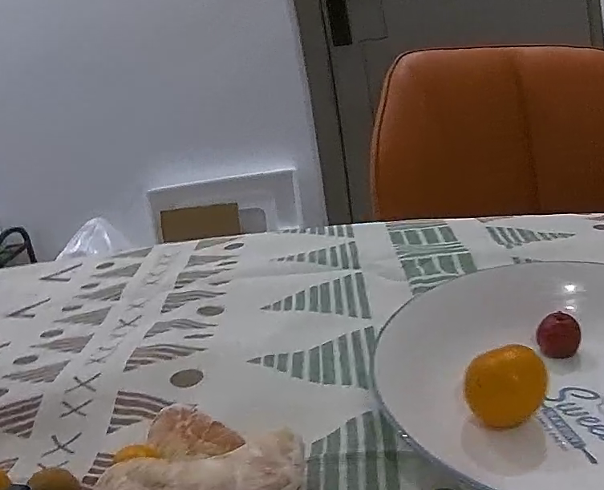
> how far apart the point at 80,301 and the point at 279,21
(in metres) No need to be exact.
1.36 metres
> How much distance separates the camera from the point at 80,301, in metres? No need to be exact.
0.48 metres
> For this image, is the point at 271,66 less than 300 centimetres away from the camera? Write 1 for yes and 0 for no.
1
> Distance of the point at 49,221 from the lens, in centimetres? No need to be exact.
189 centimetres
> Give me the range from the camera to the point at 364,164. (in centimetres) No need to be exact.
175 centimetres
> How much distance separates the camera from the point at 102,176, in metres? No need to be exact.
1.83 metres
